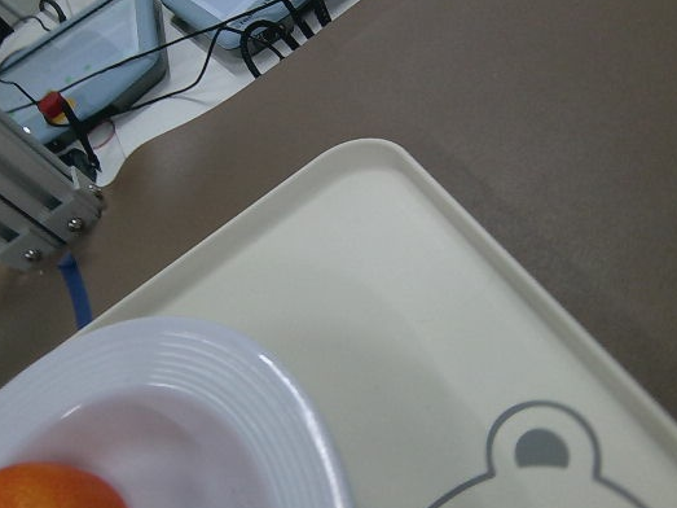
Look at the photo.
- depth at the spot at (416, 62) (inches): 13.0
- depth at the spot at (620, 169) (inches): 9.6
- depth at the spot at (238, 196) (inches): 13.0
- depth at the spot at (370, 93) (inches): 13.0
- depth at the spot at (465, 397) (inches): 8.7
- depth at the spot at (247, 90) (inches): 15.0
